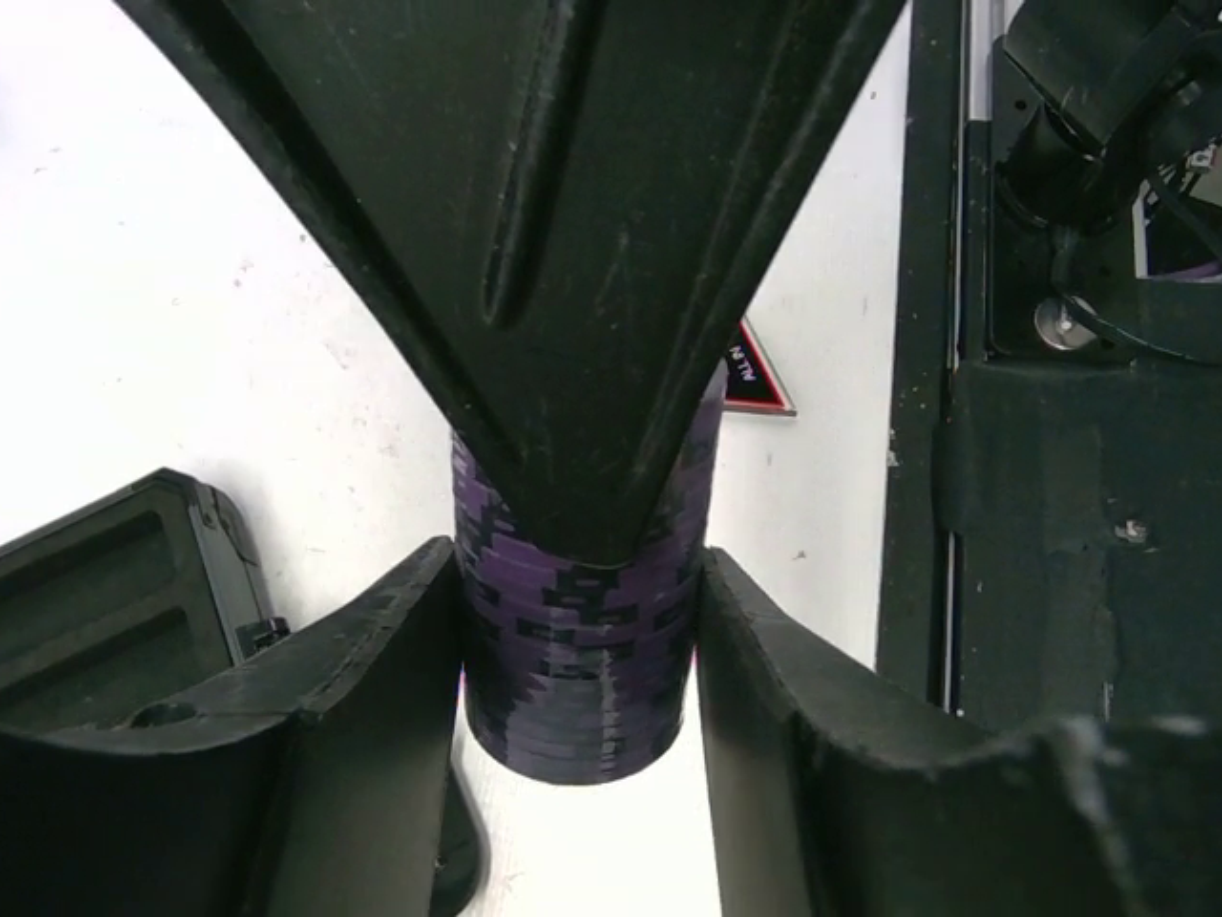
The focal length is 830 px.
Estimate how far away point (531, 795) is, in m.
0.376
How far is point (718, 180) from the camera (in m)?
0.076
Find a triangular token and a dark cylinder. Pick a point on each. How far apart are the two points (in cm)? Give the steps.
Triangular token: at (757, 392), depth ≈ 41.5 cm
Dark cylinder: at (575, 629), depth ≈ 11.8 cm
Gap in the image plane ≈ 10.0 cm
Depth gap = 41.5 - 11.8 = 29.7 cm
Distance = √(gap in the image plane² + depth gap²) = √(10.0² + 29.7²) = 31.3 cm
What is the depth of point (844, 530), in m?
0.397
